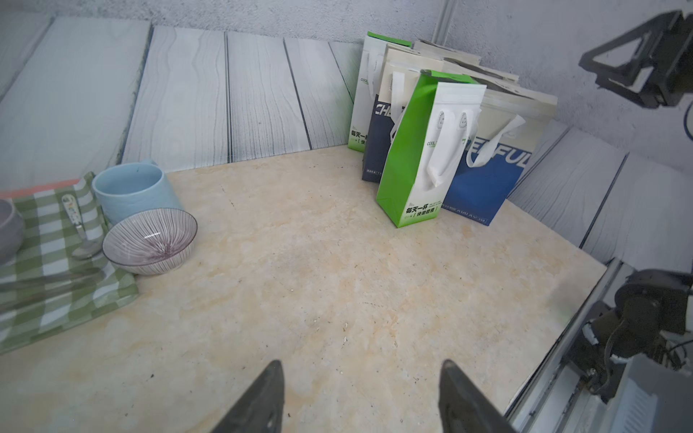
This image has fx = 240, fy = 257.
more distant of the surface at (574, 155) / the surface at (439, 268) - The surface at (574, 155).
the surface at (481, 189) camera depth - 22in.
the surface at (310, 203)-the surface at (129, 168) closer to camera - The surface at (129, 168).
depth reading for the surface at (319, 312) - 15in.
